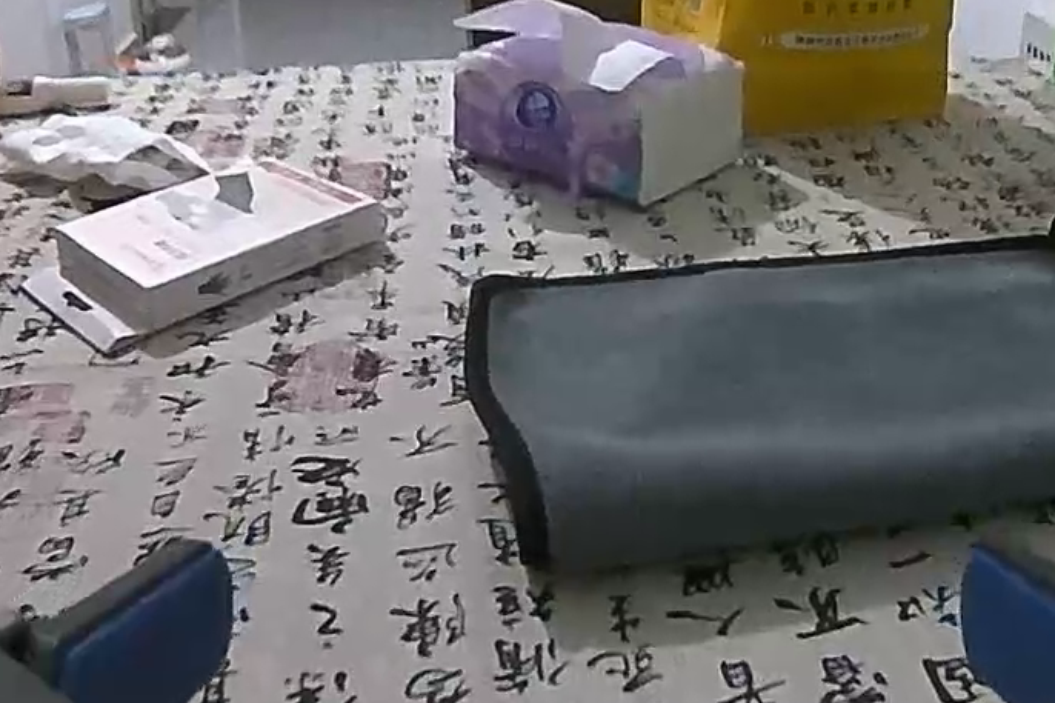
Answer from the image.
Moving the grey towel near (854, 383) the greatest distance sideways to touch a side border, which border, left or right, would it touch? left
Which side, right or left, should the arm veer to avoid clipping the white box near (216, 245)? right
